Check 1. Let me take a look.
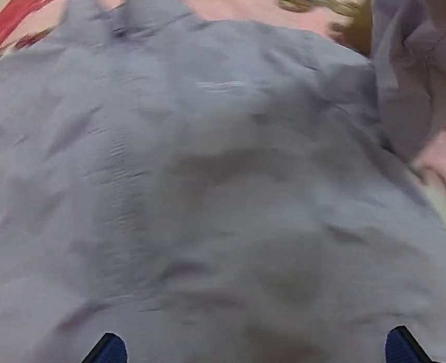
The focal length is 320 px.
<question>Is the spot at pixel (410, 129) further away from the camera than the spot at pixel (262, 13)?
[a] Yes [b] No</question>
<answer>[b] No</answer>
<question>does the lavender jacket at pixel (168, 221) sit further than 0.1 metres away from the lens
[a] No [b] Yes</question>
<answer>[b] Yes</answer>
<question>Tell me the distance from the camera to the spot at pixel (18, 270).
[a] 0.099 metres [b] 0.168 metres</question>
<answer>[b] 0.168 metres</answer>
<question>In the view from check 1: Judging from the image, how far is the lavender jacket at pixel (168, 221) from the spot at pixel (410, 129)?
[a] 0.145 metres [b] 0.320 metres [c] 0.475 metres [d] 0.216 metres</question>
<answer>[d] 0.216 metres</answer>
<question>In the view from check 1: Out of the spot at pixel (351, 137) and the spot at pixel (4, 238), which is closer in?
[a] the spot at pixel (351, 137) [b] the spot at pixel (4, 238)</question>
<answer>[b] the spot at pixel (4, 238)</answer>
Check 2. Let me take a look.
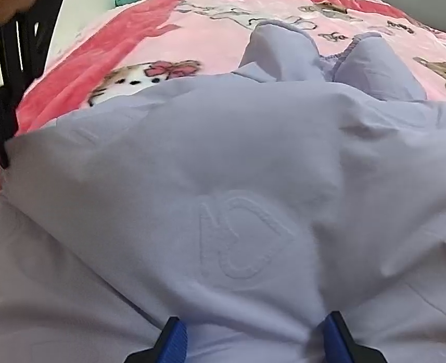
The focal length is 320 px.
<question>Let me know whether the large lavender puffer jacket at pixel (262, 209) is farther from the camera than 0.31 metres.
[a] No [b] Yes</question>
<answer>[a] No</answer>
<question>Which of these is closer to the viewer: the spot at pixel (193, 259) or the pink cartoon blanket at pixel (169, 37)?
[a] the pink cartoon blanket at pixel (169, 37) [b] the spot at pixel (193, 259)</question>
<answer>[b] the spot at pixel (193, 259)</answer>
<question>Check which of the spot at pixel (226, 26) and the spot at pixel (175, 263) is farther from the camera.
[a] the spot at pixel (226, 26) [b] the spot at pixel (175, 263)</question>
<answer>[a] the spot at pixel (226, 26)</answer>
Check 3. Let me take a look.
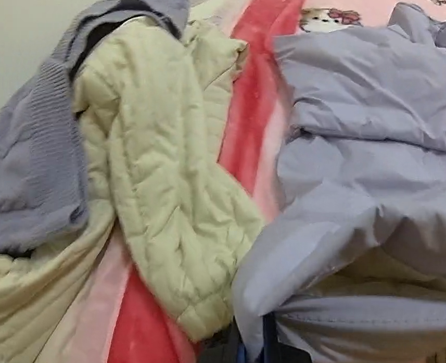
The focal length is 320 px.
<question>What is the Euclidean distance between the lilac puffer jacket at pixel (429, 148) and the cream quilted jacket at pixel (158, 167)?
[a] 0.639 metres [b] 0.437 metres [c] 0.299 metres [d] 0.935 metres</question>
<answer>[c] 0.299 metres</answer>
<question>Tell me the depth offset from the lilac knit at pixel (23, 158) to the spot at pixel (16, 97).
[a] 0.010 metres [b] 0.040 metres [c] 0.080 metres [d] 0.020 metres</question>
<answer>[c] 0.080 metres</answer>
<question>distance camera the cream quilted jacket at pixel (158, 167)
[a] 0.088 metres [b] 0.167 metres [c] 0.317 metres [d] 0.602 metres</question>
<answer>[c] 0.317 metres</answer>
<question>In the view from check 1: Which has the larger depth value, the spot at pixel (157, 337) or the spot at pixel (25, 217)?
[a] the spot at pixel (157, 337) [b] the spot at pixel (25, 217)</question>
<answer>[b] the spot at pixel (25, 217)</answer>
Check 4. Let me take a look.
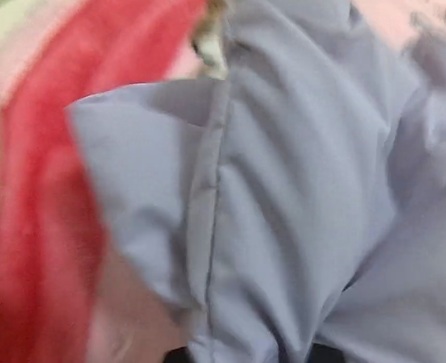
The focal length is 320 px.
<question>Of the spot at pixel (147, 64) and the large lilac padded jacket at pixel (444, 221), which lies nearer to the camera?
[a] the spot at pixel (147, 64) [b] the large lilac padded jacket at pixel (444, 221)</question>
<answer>[b] the large lilac padded jacket at pixel (444, 221)</answer>
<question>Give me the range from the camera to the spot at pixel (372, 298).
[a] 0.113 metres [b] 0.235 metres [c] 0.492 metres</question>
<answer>[a] 0.113 metres</answer>
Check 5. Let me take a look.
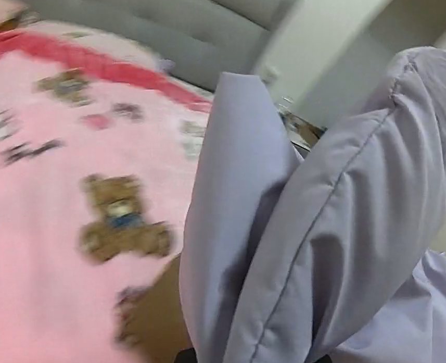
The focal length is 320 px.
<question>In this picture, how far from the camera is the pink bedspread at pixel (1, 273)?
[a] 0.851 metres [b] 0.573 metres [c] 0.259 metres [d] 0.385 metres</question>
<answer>[d] 0.385 metres</answer>
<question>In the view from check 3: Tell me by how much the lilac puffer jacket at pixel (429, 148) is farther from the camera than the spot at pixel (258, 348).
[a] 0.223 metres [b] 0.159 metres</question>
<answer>[a] 0.223 metres</answer>
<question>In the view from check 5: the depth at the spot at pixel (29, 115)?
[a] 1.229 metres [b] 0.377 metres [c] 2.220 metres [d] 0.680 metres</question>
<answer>[d] 0.680 metres</answer>
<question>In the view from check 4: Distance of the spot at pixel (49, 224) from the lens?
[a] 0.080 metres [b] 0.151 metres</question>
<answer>[b] 0.151 metres</answer>
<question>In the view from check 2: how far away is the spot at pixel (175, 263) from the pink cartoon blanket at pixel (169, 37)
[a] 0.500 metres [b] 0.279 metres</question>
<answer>[a] 0.500 metres</answer>
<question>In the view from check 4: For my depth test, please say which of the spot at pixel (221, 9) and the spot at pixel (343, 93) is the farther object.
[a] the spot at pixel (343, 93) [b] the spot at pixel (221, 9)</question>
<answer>[b] the spot at pixel (221, 9)</answer>
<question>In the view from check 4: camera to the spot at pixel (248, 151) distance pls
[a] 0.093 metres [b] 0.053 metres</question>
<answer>[a] 0.093 metres</answer>
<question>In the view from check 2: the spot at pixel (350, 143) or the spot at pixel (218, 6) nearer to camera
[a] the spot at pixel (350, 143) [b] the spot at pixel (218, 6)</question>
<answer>[a] the spot at pixel (350, 143)</answer>
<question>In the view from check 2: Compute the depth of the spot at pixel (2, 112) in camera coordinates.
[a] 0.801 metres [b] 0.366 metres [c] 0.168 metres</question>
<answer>[c] 0.168 metres</answer>
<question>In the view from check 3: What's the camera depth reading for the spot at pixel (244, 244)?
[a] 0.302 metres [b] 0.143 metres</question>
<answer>[a] 0.302 metres</answer>
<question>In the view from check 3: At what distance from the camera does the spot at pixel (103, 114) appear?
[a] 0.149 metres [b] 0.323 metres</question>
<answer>[b] 0.323 metres</answer>
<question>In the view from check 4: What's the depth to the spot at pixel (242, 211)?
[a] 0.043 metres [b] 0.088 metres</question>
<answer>[b] 0.088 metres</answer>
